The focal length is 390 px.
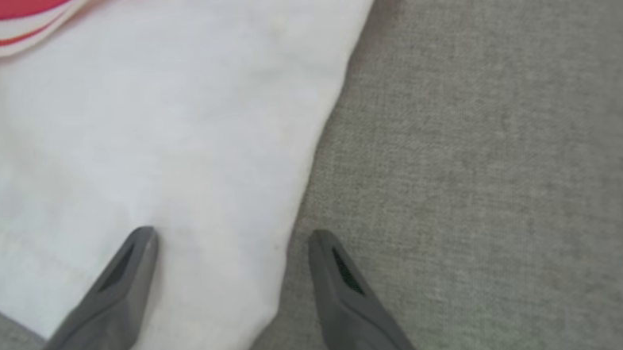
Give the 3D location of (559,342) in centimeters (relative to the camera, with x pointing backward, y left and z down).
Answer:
(-9.0, -5.1, 3.5)

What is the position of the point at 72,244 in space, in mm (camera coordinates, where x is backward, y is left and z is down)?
(-88, 59, 18)

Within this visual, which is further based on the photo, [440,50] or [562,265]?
[440,50]

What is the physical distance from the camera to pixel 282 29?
96 millimetres

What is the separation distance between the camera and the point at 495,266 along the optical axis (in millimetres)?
96

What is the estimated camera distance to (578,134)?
11.4cm

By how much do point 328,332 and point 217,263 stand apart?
2.8cm

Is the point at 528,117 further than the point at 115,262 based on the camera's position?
Yes

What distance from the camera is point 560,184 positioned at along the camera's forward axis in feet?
0.349

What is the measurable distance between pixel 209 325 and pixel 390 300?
0.041 m

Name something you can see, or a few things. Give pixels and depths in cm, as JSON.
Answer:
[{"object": "white sleeve", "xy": [111, 121], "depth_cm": 9.8}]

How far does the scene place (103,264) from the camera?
0.286 ft

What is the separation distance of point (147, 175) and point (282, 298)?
0.148 feet

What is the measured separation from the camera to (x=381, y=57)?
12.4 centimetres

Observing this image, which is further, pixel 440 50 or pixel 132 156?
pixel 440 50

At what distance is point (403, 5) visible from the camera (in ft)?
0.448

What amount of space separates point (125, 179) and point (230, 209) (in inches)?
1.17

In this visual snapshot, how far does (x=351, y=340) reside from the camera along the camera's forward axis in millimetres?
75
